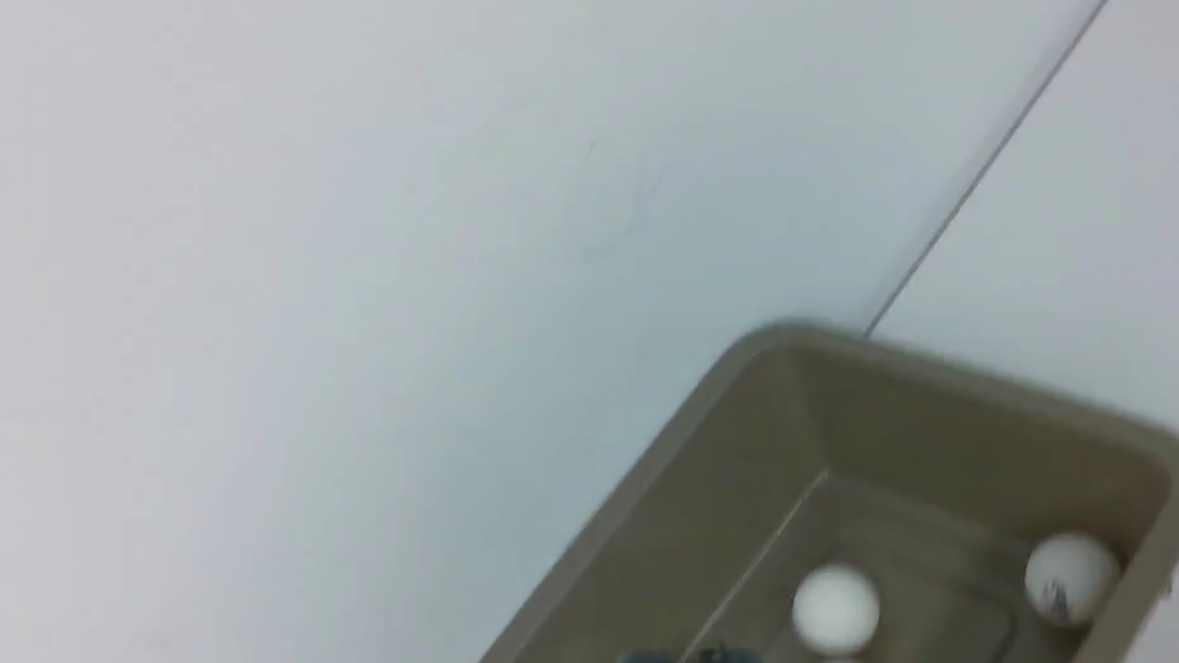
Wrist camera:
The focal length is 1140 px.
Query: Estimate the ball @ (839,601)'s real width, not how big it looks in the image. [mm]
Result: 40 millimeters
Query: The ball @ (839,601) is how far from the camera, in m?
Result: 0.516 meters
